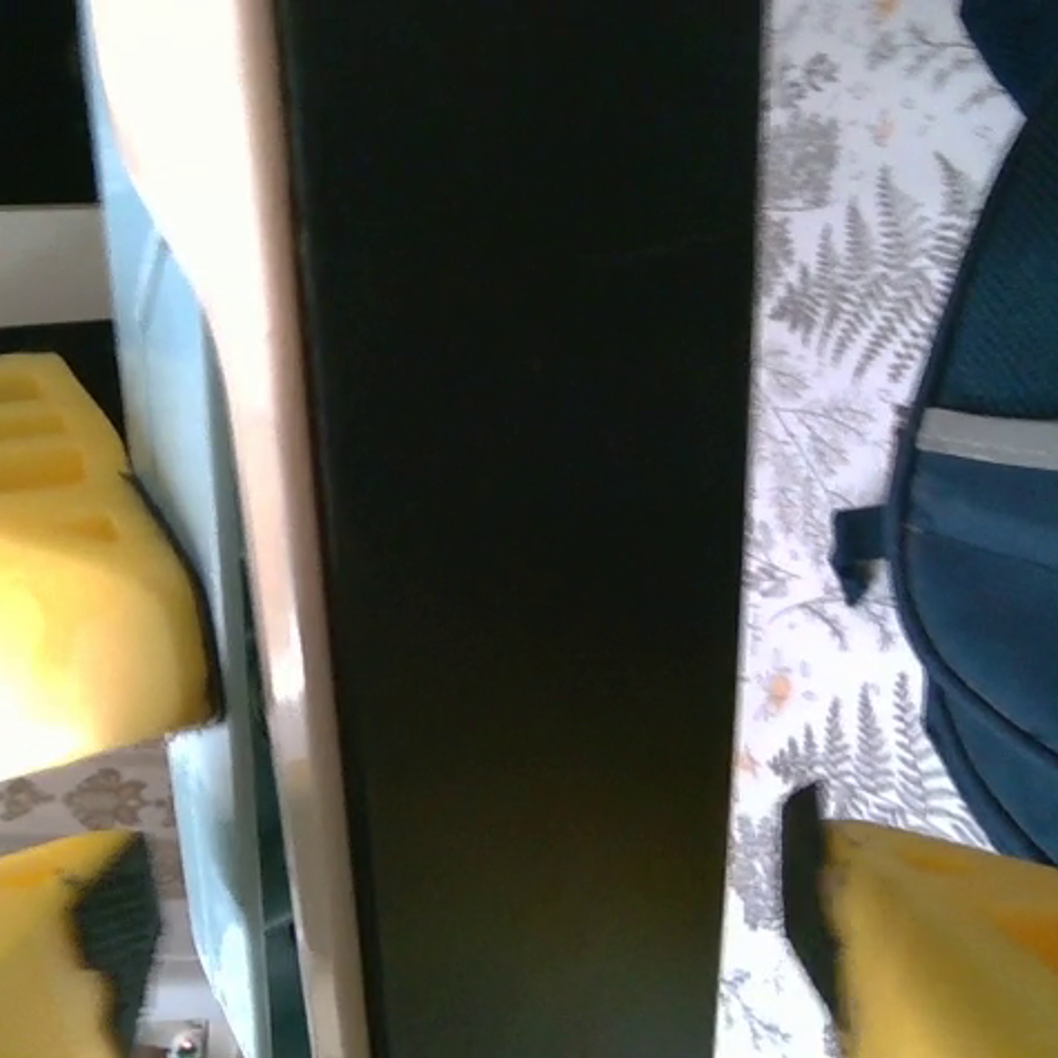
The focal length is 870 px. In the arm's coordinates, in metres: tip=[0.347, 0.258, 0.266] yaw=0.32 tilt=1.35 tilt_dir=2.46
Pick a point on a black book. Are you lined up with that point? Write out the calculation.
Black book: pixel (515, 446)
Where the gripper would land, going straight down: (476, 865)
Error right in the picture ≈ 0.053 m
Error up in the picture ≈ 0.015 m
Picture right, in the arm's axes = (cos(yaw), sin(yaw)) = (cos(0.32), sin(0.32)) = (0.949, 0.315)
Picture up, in the arm's axes = (-sin(yaw), cos(yaw)) = (-0.315, 0.949)
Move = error right × picture right + error up × picture up = 0.053 × (0.949, 0.315) + 0.015 × (-0.315, 0.949) = (0.046, 0.031) m
Target = tip + move = (0.347, 0.258) + (0.046, 0.031) = (0.393, 0.289) m
Length of the move = √(0.046² + 0.031²) = 0.055 m
Lined up (within 0.02 m)? 0.055 ≥ 0.02, so no
